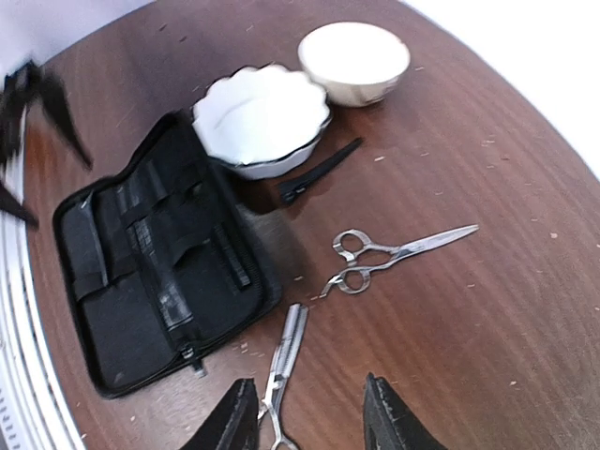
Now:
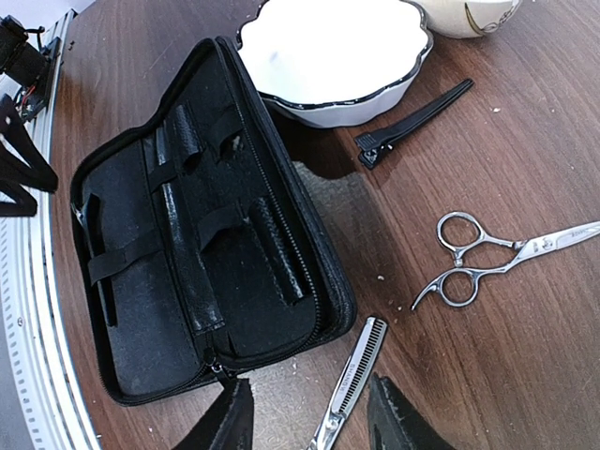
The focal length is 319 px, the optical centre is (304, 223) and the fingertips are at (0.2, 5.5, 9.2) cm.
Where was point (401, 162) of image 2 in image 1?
[309, 200]
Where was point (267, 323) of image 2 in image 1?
[224, 310]
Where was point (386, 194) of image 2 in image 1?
[299, 223]
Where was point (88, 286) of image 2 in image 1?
[74, 302]
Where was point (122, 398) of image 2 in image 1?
[107, 393]
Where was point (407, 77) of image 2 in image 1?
[311, 142]
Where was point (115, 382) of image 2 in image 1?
[101, 380]
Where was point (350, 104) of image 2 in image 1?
[272, 163]
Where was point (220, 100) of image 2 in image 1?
[183, 159]
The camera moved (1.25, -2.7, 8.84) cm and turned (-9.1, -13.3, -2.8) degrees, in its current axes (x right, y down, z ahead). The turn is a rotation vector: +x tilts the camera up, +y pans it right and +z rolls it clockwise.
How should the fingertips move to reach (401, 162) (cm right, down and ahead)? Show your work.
Match in image 1: (309, 200)
Lens distortion: too large to triangulate
Depth ~ 20.2 cm
Right of the camera ~ 6.4 cm
Down from the camera ~ -4.0 cm
Offset = (right, down, depth) - fingertips = (6.4, -4.0, 20.2) - (0.2, 5.5, 9.2) = (6.2, -9.5, 11.0) cm
Between the fingers? no
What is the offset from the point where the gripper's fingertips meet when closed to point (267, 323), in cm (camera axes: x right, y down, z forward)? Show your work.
Match in image 1: (224, 310)
Lens distortion: small
Without the rotation = (224, 310) rotated by (9.1, 13.3, 2.8) degrees = (298, 253)
Shift in y = 253 - 323 = -70 px
Pixels from centre = 253 - 223 = 30 px
Depth = (focal length * move down - pixels from centre * move ahead) / shift = (319 * (-2.7) - 30 * 8.84) / (-70) = (-861.3 - 265.2) / (-70) = -1126.5 / (-70) = 16.1 cm
Right of the camera ~ -1.9 cm
Down from the camera ~ 5.3 cm
Offset = (right, down, depth) - fingertips = (-1.9, 5.3, 16.1) - (0.2, 5.5, 9.2) = (-2.1, -0.2, 6.9) cm
Between the fingers? no
